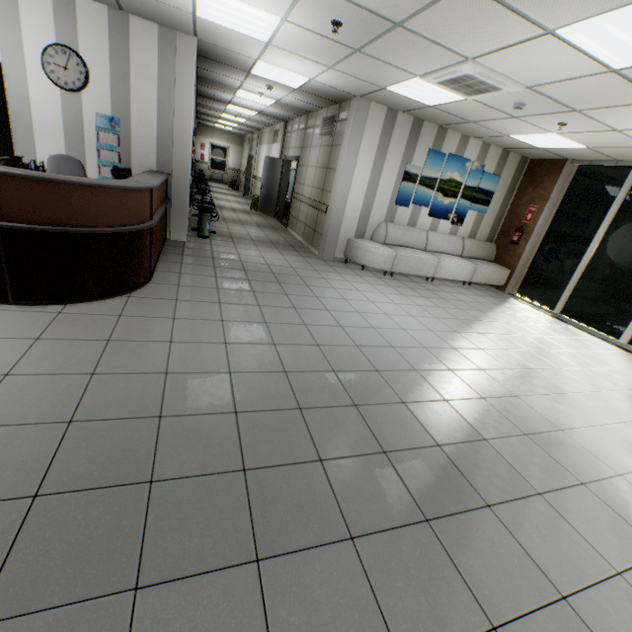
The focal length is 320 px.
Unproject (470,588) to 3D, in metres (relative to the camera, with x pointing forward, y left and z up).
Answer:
(1.57, -0.77, -1.35)

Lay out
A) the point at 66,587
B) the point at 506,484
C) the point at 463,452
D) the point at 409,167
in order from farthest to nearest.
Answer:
1. the point at 409,167
2. the point at 463,452
3. the point at 506,484
4. the point at 66,587

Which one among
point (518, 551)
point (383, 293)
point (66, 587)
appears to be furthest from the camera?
point (383, 293)

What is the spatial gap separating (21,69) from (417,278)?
795cm

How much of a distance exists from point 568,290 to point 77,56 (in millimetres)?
10170

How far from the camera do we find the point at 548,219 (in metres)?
7.73

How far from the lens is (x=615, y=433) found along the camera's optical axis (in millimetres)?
3193

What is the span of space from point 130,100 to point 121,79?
0.91 feet

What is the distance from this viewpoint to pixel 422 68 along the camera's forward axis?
13.8 feet

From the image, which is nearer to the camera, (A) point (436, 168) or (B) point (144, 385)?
(B) point (144, 385)

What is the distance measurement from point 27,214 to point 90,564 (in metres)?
2.83

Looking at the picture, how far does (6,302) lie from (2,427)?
170cm

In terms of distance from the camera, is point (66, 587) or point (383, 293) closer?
point (66, 587)

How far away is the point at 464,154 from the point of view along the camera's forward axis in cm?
745

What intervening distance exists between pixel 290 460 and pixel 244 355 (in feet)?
4.09

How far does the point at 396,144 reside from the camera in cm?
684

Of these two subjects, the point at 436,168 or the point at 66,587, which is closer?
the point at 66,587

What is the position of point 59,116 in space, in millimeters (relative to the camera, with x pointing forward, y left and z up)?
(4977, 4036, 3149)

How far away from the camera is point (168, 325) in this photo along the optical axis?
324 centimetres

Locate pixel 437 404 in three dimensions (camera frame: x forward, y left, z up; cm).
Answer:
(298, -115, -83)

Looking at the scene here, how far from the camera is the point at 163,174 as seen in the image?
5.30 metres

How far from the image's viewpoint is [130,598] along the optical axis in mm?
1265

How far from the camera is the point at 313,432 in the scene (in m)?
2.31
